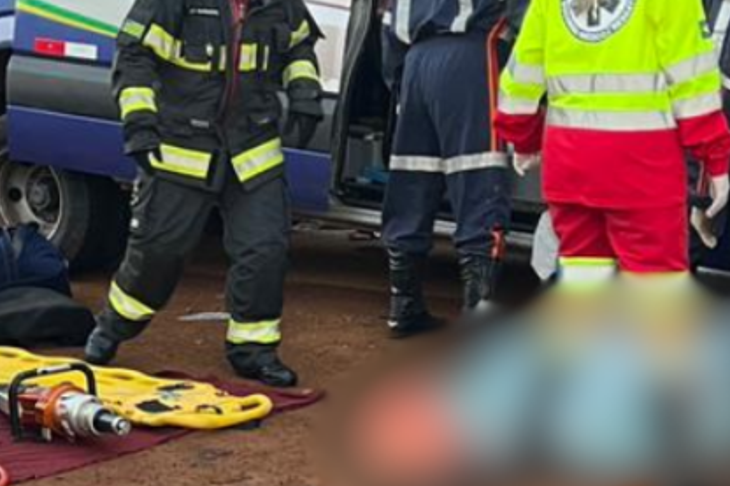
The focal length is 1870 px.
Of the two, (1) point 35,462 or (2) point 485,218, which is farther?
(2) point 485,218

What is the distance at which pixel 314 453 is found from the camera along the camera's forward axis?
18.5ft

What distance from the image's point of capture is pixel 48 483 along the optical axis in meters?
5.30

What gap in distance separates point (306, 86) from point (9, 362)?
1.39 m

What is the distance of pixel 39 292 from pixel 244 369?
103 cm

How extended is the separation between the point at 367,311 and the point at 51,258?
4.22 feet

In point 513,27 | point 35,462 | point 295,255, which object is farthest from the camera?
point 295,255

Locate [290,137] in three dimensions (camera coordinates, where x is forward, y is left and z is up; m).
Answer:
(6.83, 0.27, 0.38)

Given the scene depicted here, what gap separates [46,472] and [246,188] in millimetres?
1367

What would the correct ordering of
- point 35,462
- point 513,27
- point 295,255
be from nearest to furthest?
point 35,462, point 513,27, point 295,255

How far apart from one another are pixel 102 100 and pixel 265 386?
149 centimetres

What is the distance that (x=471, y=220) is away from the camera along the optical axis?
6.79 m

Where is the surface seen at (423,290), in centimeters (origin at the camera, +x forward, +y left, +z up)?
(748, -23, -19)

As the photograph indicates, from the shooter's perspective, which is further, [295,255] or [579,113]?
[295,255]

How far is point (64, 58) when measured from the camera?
7.26 m

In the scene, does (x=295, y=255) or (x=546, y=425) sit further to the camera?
(x=295, y=255)

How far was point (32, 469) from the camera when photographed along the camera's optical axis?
17.7ft

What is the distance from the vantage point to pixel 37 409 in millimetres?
5660

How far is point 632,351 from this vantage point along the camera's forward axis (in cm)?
602

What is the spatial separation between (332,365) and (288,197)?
62 cm

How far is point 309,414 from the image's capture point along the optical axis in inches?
239

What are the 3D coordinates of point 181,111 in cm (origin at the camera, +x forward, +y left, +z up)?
(623, 61, 44)

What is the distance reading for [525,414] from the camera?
235 inches
